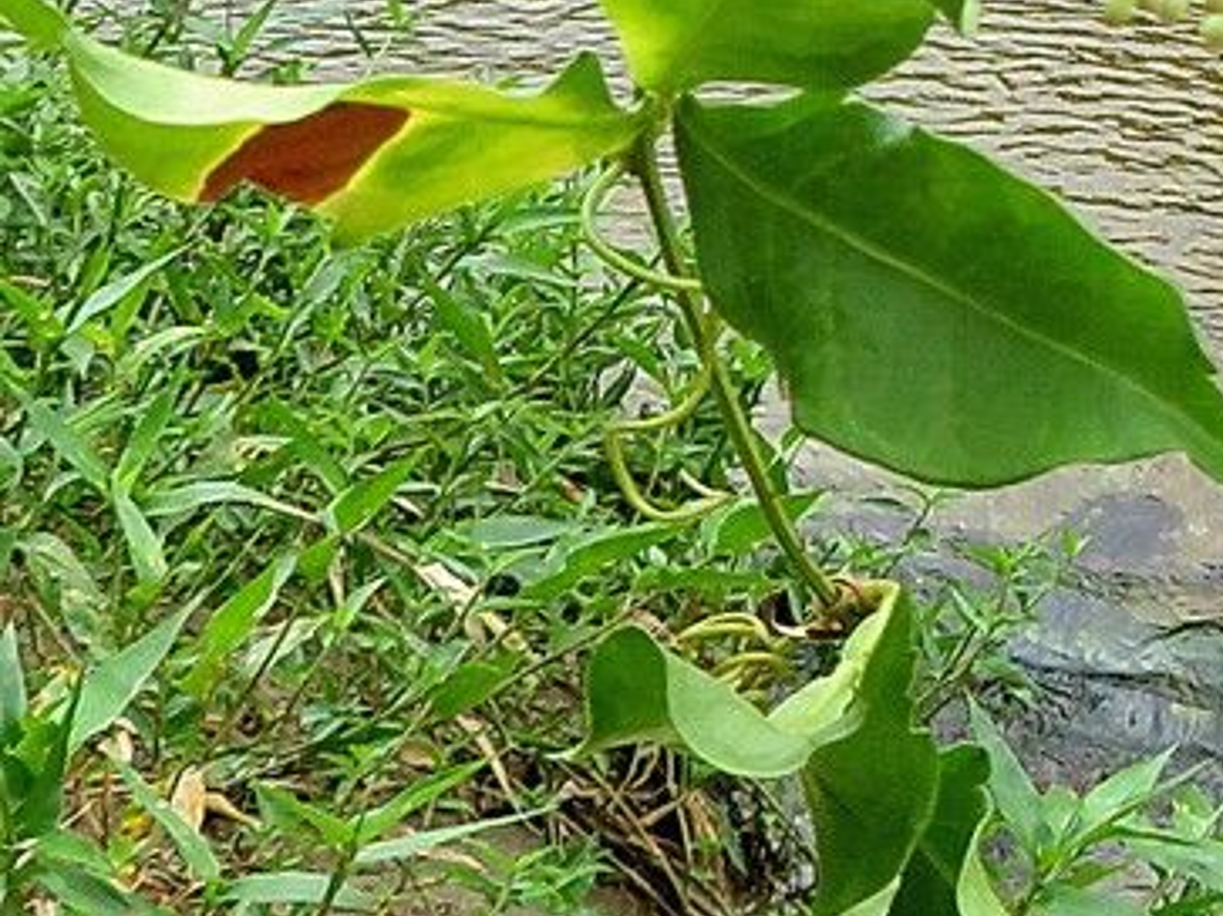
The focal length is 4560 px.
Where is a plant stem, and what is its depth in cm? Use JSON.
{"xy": [729, 392], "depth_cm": 60.5}
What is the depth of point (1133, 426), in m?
0.599
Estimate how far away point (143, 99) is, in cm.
58.1
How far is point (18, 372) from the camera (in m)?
0.868
